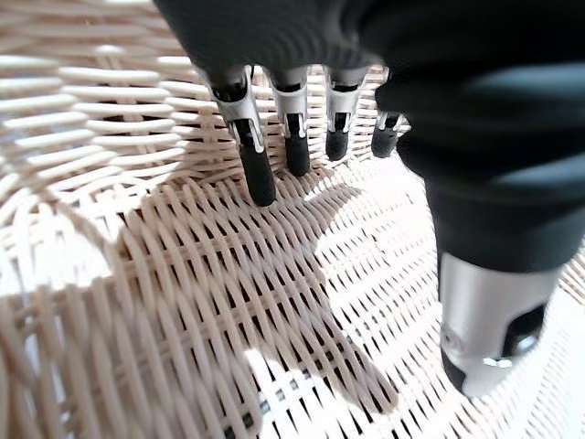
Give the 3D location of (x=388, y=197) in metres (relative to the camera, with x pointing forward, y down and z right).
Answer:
(0.232, -0.032, 0.073)

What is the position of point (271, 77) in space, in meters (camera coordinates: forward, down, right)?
(0.117, -0.065, -0.011)

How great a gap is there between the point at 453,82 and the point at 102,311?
122mm

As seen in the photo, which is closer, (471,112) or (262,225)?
(471,112)

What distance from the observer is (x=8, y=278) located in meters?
0.10

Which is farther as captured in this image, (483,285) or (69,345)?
(69,345)

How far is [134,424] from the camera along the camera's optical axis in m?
0.09

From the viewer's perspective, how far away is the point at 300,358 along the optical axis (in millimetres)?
126

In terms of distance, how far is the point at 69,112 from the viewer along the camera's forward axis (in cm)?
10.8

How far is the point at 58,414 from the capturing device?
83 mm

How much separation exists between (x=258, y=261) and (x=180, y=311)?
44 mm

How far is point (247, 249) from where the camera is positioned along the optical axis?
0.480 ft

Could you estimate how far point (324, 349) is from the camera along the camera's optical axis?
132 millimetres

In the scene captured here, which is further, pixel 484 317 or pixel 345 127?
pixel 345 127

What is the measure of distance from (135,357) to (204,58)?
0.322 ft

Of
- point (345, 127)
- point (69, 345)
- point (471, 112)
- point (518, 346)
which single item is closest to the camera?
point (471, 112)

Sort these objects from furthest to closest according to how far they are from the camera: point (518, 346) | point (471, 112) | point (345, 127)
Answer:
1. point (345, 127)
2. point (518, 346)
3. point (471, 112)

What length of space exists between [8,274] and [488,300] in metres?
0.14

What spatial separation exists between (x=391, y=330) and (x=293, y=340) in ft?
0.20

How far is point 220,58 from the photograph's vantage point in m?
0.08

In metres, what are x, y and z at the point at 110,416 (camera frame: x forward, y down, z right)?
(0.087, 0.055, -0.058)

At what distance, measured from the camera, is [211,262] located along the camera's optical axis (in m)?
0.13
